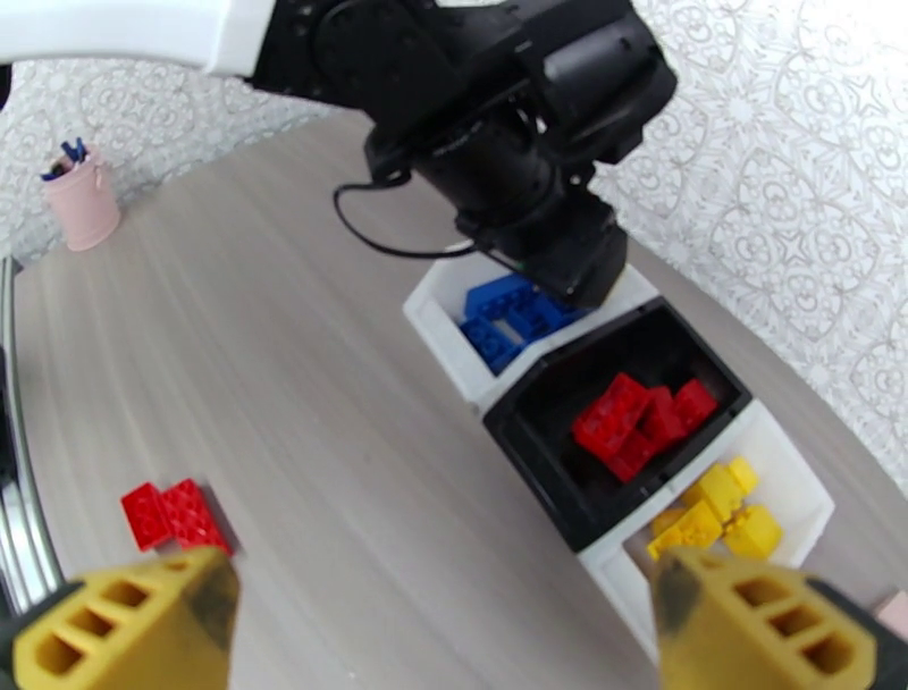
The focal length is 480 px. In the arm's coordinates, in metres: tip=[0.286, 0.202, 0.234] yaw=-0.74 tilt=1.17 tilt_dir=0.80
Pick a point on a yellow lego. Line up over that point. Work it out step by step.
Yellow lego: at (755, 532)
Spot straight below the gripper: (427, 648)
Error right in the picture ≈ 0.253 m
Error up in the picture ≈ 0.055 m
Picture right, in the arm's axes = (cos(yaw), sin(yaw)) = (cos(-0.74), sin(-0.74)) = (0.738, -0.674)
Picture up, in the arm's axes = (-sin(yaw), cos(yaw)) = (0.674, 0.738)
Move = error right × picture right + error up × picture up = 0.253 × (0.738, -0.674) + 0.055 × (0.674, 0.738) = (0.224, -0.130) m
Goal = tip + move = (0.286, 0.202) + (0.224, -0.130) = (0.510, 0.072) m
Distance to move = √(0.224² + (-0.130)²) = 0.259 m
Lined up to begin with (within 0.02 m)? 0.259 ≥ 0.02, so no
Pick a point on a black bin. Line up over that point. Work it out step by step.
Black bin: at (650, 343)
Spot straight below the gripper: (427, 648)
Error right in the picture ≈ 0.188 m
Error up in the picture ≈ 0.233 m
Picture right, in the arm's axes = (cos(yaw), sin(yaw)) = (cos(-0.74), sin(-0.74)) = (0.738, -0.674)
Picture up, in the arm's axes = (-sin(yaw), cos(yaw)) = (0.674, 0.738)
Move = error right × picture right + error up × picture up = 0.188 × (0.738, -0.674) + 0.233 × (0.674, 0.738) = (0.296, 0.045) m
Goal = tip + move = (0.286, 0.202) + (0.296, 0.045) = (0.582, 0.247) m
Distance to move = √(0.296² + 0.045²) = 0.299 m
Lined up to begin with (within 0.02 m)? 0.299 ≥ 0.02, so no
